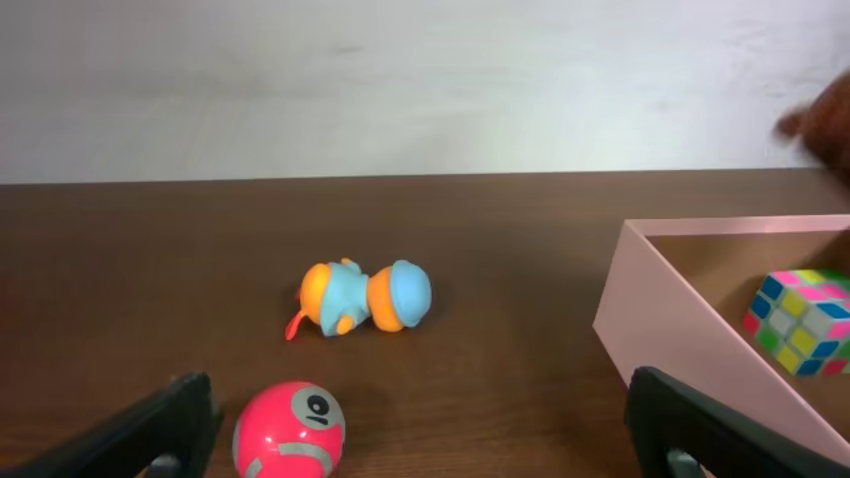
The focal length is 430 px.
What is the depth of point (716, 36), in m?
0.57
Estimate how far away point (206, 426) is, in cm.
9.0
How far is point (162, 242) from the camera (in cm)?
46.2
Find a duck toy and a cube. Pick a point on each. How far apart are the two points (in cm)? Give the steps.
Duck toy: pixel (343, 296), depth ≈ 33.4 cm
Cube: pixel (798, 314), depth ≈ 31.2 cm
Gap across the image ≈ 33.7 cm
Depth gap = 33.4 − 31.2 = 2.2 cm
Distance = √(gap across the image² + depth gap²) = √(33.7² + 2.2²) = 33.8 cm
